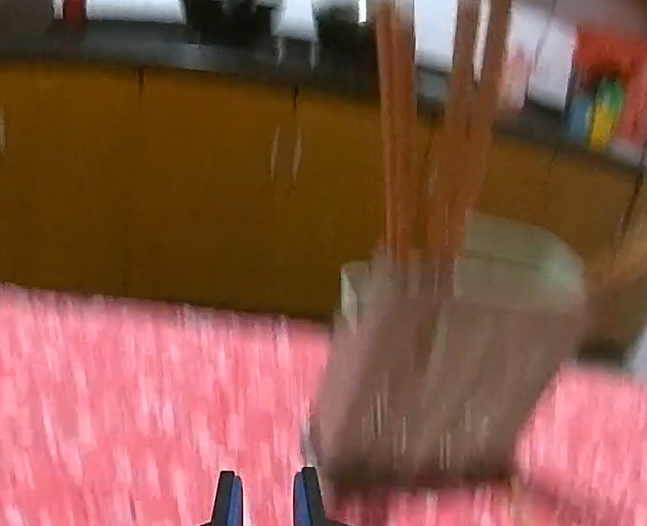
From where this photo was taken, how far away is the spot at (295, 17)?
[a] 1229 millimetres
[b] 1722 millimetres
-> b
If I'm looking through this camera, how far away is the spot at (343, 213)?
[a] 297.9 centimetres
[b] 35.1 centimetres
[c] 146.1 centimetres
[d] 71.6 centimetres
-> c
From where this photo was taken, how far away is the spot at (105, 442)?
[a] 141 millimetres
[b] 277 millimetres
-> b
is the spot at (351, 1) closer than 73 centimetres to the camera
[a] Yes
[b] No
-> b
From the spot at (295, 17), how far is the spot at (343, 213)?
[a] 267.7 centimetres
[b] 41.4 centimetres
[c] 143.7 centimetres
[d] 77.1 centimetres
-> d
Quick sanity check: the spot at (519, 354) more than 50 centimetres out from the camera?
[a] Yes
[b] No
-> b
